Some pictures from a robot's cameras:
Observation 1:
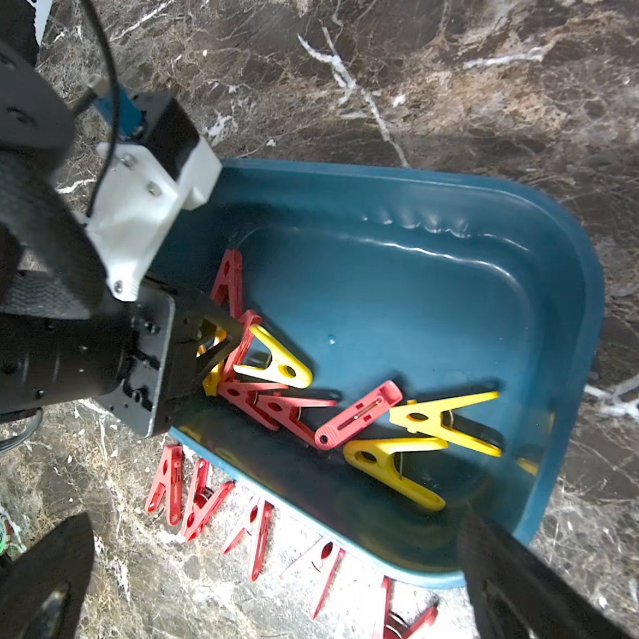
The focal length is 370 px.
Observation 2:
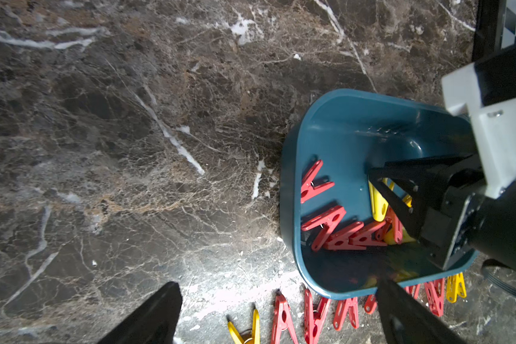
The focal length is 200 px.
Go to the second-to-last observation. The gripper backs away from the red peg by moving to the right.
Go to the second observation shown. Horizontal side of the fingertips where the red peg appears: right
